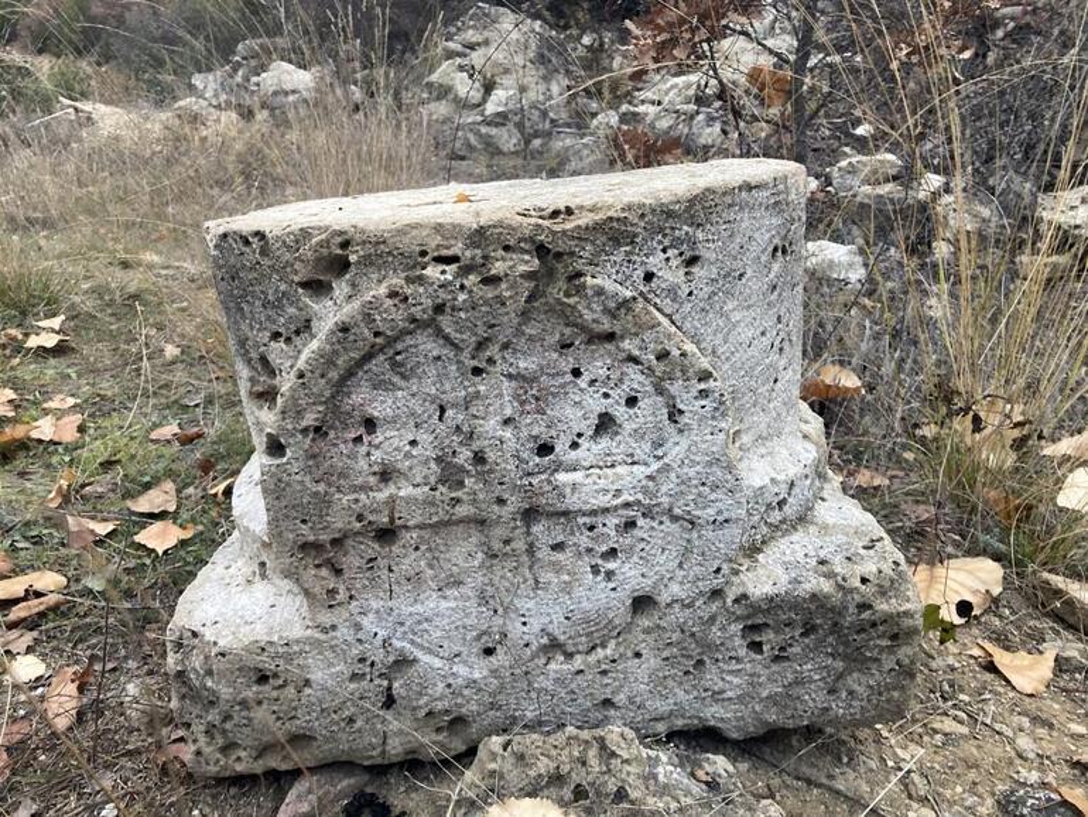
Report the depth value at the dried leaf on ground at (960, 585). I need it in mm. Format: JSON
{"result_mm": 995}

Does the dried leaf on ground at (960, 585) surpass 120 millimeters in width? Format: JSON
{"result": false}

